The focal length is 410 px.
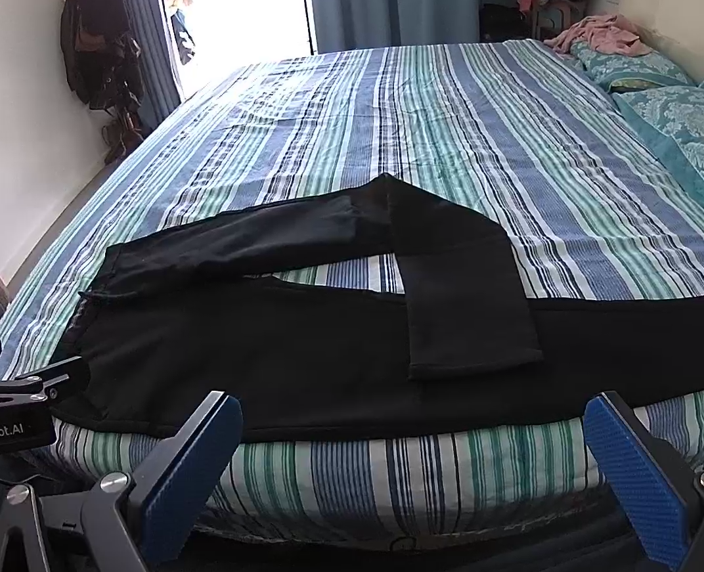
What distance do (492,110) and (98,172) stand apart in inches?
99.65

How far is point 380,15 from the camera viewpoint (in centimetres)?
204.6

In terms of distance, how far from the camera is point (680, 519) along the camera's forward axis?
0.051m

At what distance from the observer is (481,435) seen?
322 mm

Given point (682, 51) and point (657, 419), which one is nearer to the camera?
point (657, 419)

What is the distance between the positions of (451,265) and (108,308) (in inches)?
18.96

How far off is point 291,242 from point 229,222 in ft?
0.510

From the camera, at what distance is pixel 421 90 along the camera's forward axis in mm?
1039

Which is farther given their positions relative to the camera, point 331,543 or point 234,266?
point 234,266

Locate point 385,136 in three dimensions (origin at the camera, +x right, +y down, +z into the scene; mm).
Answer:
(68, -326, 839)

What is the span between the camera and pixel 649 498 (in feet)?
0.215

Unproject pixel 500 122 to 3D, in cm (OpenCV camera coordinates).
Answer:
(34.1, -38.8, 85.1)

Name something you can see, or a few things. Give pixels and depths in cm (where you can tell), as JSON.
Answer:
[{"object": "pants", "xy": [287, 358], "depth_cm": 40.9}, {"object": "coat rack", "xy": [96, 22]}, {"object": "pink cloth", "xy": [601, 33], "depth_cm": 107.5}]

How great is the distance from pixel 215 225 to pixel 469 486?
0.535 m

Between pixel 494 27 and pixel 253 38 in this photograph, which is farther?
pixel 253 38

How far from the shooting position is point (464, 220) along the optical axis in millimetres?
534

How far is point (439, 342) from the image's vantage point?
0.390m

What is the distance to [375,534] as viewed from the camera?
1.117 feet
